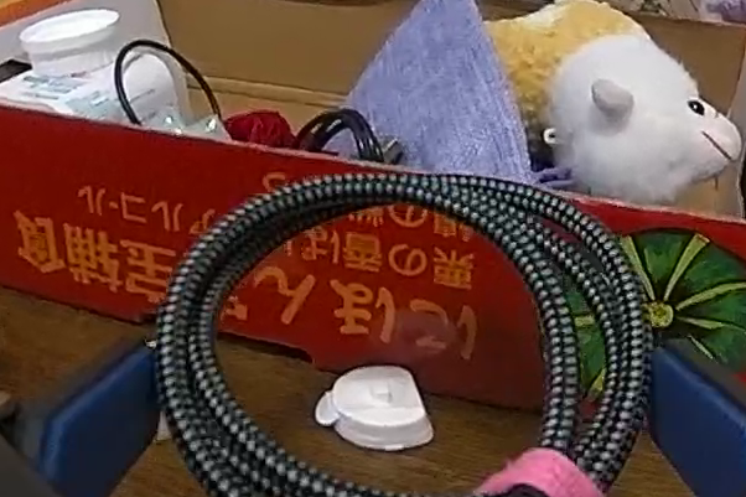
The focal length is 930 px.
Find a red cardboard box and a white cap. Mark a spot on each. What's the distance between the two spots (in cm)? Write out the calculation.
Red cardboard box: pixel (77, 212), depth ≈ 26.7 cm
White cap: pixel (373, 408), depth ≈ 23.4 cm
Gap across the image ≈ 10.3 cm
Depth gap = 26.7 - 23.4 = 3.3 cm
Total distance = √(gap across the image² + depth gap²) = √(10.3² + 3.3²) = 10.8 cm
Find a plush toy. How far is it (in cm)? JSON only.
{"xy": [606, 99], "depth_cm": 27.4}
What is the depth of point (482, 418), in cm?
24.6
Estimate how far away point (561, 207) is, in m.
0.153
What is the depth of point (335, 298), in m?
0.250
